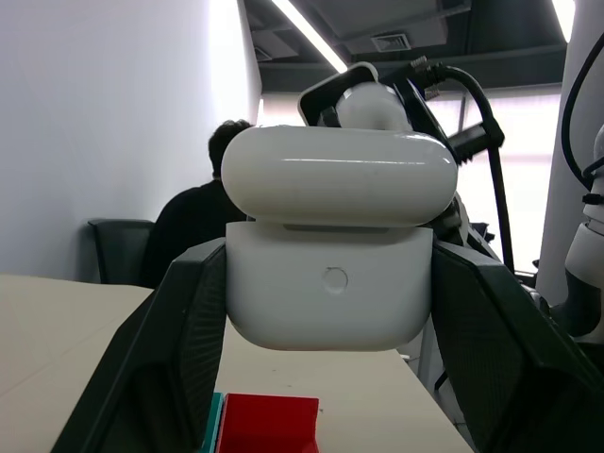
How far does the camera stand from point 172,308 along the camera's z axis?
6.5cm

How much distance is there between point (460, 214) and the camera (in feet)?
0.73

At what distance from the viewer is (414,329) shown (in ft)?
0.28

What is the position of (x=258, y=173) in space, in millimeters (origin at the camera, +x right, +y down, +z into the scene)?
(-9, -11, 77)

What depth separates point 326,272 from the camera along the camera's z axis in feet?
0.29

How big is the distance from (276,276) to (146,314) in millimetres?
31

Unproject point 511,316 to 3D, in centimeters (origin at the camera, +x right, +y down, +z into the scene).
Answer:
(3.5, 1.5, 6.1)

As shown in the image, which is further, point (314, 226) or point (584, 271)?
point (584, 271)

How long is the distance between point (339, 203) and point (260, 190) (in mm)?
17

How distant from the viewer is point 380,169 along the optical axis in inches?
3.03

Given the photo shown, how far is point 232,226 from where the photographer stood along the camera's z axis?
0.296 feet

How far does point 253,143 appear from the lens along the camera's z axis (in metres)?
0.08

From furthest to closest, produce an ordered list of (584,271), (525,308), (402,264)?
(584,271) > (402,264) > (525,308)

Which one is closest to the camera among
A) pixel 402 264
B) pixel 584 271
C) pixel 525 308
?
pixel 525 308

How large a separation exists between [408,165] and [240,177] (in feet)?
0.12

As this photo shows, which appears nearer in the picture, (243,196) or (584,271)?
(243,196)

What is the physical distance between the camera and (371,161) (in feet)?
0.25

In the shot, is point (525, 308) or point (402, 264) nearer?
point (525, 308)

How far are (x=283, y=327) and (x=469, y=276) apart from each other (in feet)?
0.14

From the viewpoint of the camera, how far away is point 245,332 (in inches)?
3.51

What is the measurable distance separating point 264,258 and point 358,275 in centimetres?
2.2

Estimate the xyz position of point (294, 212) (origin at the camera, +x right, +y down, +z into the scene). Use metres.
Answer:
(-0.001, -0.003, 0.081)

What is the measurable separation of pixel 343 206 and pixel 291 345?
3.5cm
